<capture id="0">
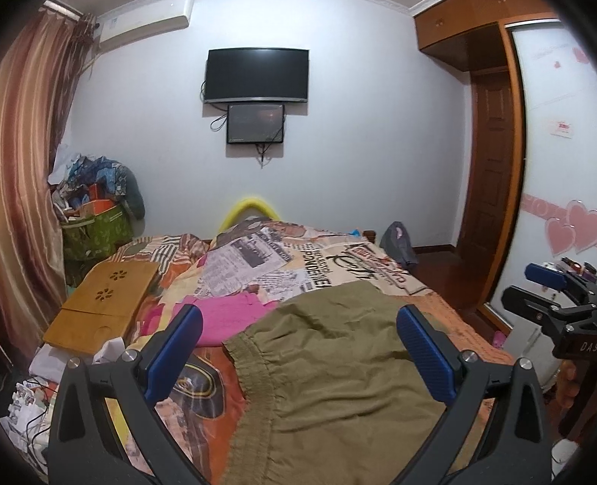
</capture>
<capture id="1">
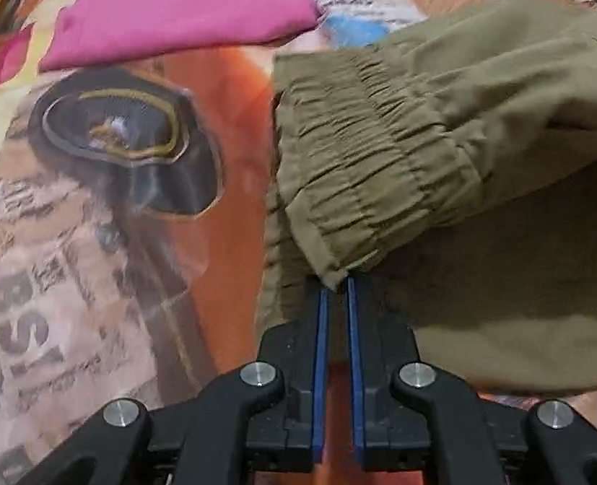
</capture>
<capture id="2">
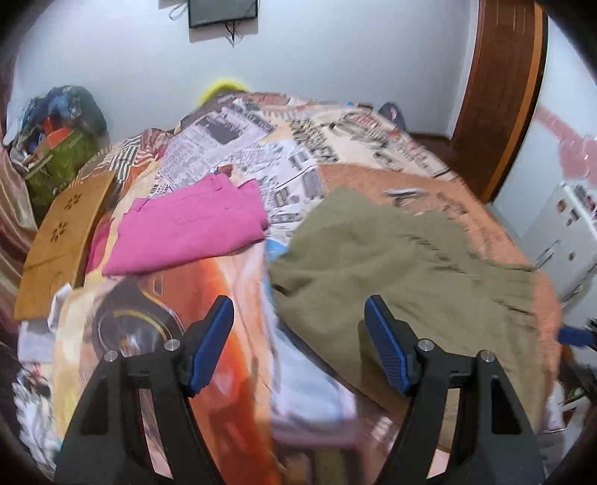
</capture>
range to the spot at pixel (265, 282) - 230 mm
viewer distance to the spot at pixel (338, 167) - 364 mm
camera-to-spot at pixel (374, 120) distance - 577 mm
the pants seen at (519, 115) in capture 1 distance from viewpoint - 105 mm
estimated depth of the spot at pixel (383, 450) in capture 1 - 67 mm
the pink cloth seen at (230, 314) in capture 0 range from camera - 515 mm
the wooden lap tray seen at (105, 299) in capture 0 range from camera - 568 mm
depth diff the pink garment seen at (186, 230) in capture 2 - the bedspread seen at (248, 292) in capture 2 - 73 mm
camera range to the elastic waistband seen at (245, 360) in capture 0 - 353 mm
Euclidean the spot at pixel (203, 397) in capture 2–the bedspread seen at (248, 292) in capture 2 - 119 mm
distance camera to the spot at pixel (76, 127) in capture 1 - 256 mm
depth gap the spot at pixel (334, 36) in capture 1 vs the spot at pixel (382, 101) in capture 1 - 196 mm
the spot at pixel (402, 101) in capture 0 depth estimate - 1599 mm
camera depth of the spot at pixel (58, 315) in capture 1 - 199 mm
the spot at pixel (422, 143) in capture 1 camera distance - 114 mm
